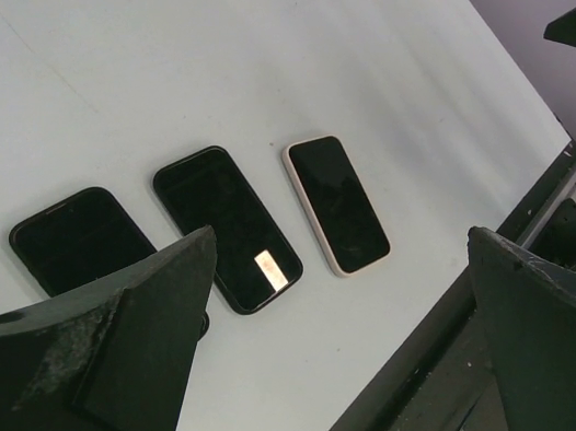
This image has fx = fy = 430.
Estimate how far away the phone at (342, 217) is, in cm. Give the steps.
True size ≈ 14.7 cm
Edge pixels: (306, 141), (365, 266)
Size in the image = √((365 - 306)² + (266 - 141)²) = 138 px
Depth = focal length · true size / size in the image = 430 · 14.7 / 138 = 45.8 cm
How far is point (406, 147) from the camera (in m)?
0.549
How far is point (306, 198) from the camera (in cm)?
43.5
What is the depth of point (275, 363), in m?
0.369
